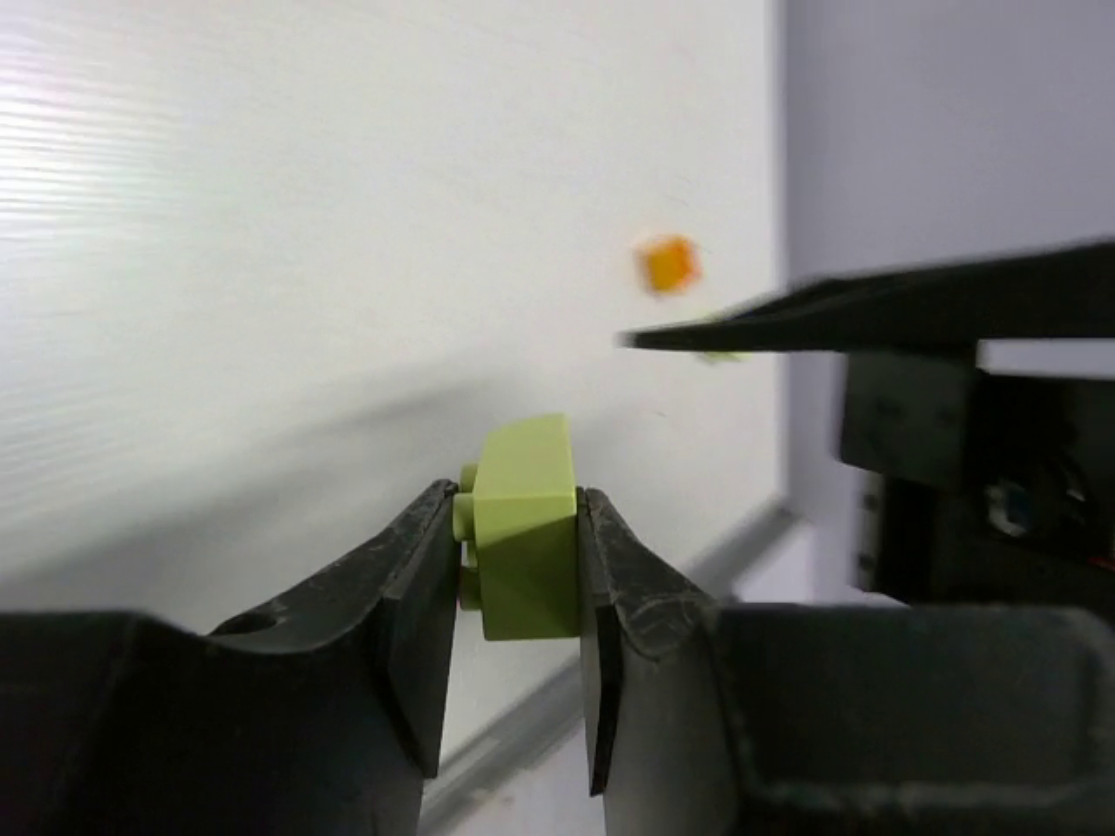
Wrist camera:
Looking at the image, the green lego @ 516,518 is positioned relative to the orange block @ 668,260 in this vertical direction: down.
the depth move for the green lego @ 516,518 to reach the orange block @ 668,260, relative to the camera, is farther
